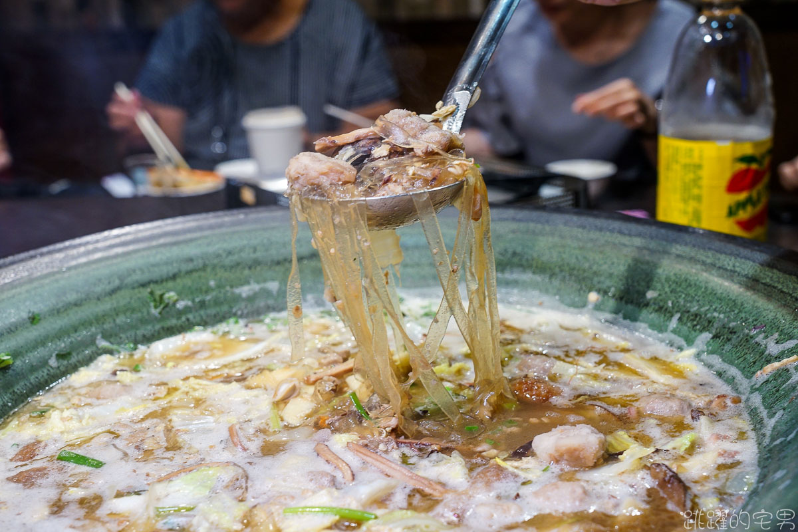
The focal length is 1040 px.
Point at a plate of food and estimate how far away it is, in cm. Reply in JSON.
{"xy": [170, 178], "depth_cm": 113.3}
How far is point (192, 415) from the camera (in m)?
0.672
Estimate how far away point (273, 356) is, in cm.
73.9
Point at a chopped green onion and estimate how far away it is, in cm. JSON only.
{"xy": [332, 512], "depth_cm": 58.6}
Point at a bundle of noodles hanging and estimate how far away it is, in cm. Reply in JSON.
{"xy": [380, 260], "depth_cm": 66.9}
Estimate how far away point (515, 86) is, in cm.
140.1
